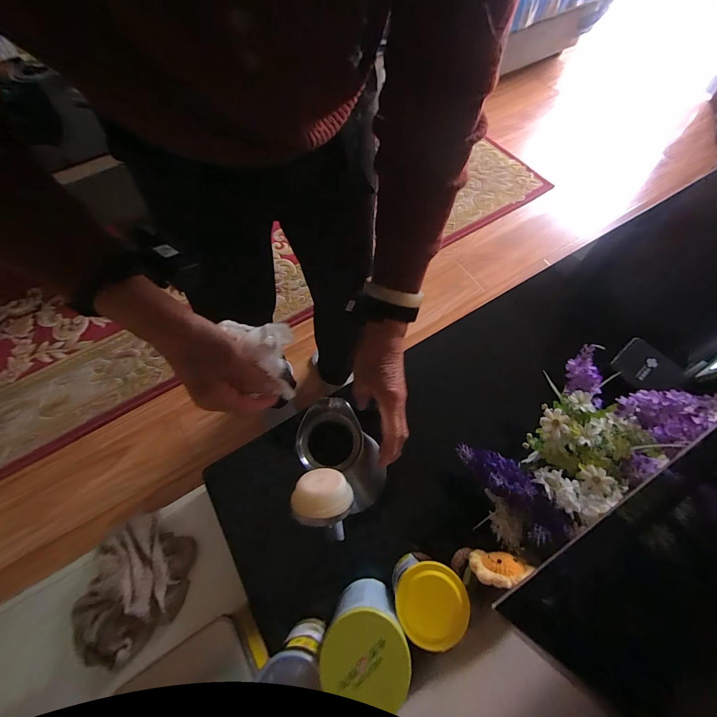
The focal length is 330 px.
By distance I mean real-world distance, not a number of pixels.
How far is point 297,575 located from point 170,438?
0.757 meters

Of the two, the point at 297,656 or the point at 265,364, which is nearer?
the point at 265,364

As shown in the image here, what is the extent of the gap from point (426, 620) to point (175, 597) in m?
0.454

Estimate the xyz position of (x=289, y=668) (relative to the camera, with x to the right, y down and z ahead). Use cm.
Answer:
(-7.9, 35.6, 37.5)

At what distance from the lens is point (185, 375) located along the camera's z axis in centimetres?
29.6

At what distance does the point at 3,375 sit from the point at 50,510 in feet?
1.811

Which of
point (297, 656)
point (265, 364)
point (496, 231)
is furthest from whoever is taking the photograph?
point (496, 231)

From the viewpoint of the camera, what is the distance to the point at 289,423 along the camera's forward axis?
25.78 inches

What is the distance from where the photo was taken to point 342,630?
0.365 metres

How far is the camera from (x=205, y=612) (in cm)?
53.8

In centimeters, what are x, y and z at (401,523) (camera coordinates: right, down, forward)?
(10.2, 38.9, 77.2)

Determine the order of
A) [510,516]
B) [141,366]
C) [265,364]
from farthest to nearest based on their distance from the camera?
[141,366] → [510,516] → [265,364]

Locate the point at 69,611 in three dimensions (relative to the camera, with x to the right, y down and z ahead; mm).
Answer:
(-511, 447, 577)

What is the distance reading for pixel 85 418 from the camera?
1.119m

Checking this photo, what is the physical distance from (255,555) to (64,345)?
4.036 ft

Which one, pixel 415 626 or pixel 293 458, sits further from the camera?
pixel 293 458

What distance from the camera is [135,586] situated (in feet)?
1.804

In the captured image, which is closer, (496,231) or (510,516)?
(510,516)

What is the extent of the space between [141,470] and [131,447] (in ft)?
0.293

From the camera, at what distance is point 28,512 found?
1.005m

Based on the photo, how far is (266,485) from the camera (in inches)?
23.70

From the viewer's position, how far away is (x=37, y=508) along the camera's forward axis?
3.314 feet

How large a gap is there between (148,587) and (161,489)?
20.78 inches
